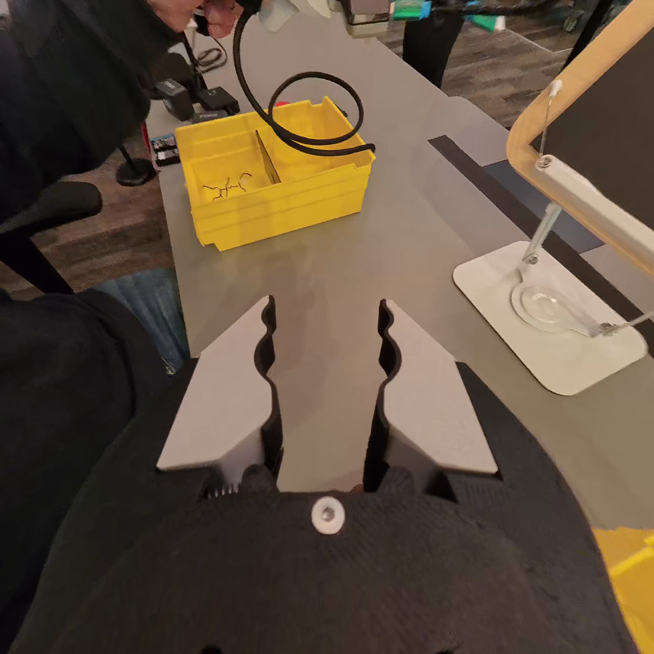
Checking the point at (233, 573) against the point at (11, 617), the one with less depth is the point at (233, 573).
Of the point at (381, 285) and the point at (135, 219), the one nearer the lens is the point at (381, 285).
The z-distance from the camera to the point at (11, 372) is 23.5 cm.
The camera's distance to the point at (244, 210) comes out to 41.7 cm.
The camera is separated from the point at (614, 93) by 25.7 cm.
